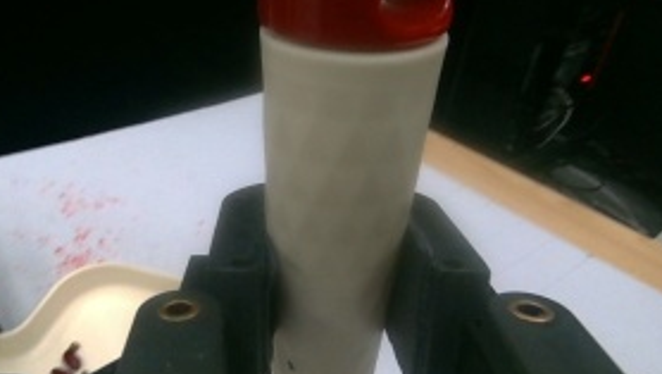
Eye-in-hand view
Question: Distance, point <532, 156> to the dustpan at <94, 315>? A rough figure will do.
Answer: 71 inches.

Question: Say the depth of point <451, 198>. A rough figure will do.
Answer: 18 inches.

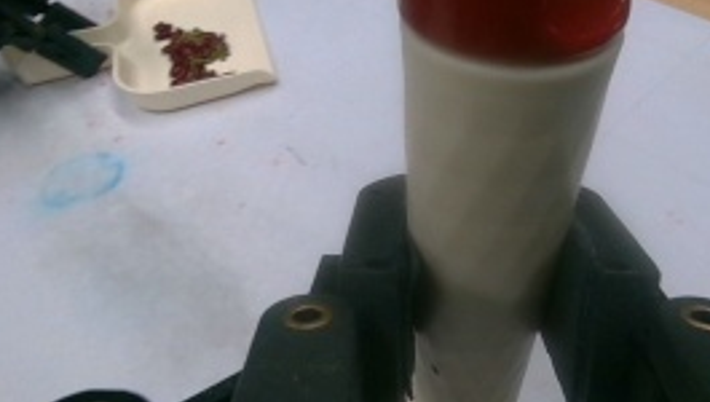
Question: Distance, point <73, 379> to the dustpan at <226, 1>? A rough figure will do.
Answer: 13 inches.

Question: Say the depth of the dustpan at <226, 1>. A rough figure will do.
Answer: 19 inches.

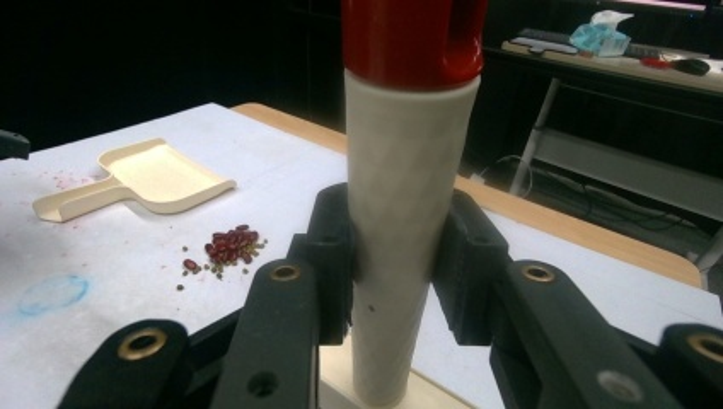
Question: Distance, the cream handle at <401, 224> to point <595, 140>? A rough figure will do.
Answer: 69 inches.

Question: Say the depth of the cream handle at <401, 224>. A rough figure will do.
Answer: 3 inches.

